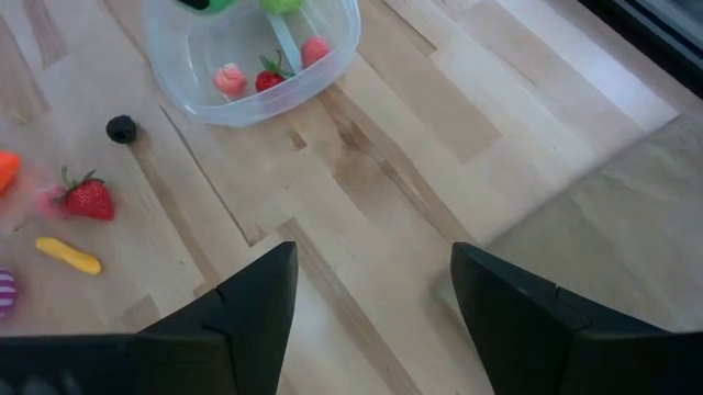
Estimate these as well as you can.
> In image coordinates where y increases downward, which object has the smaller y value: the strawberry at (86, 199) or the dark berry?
The dark berry
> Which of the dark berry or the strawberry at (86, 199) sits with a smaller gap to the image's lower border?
The strawberry
